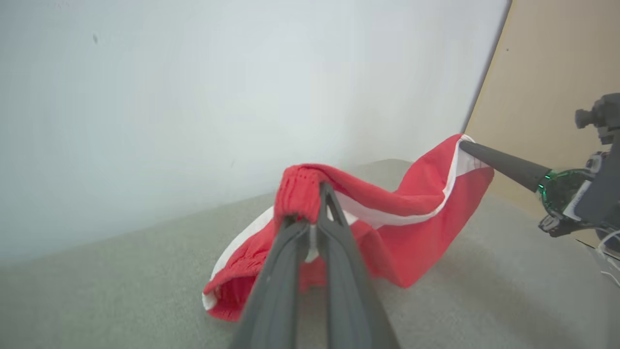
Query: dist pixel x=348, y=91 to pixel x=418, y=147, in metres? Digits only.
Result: 0.554
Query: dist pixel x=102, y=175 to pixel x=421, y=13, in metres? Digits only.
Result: 0.949
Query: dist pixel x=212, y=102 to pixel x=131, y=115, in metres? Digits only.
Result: 0.143
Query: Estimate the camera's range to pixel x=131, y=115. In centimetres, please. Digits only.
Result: 39.8
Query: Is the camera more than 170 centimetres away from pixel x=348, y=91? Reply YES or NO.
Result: NO.
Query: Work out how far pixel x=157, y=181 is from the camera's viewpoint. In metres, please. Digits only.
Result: 0.470
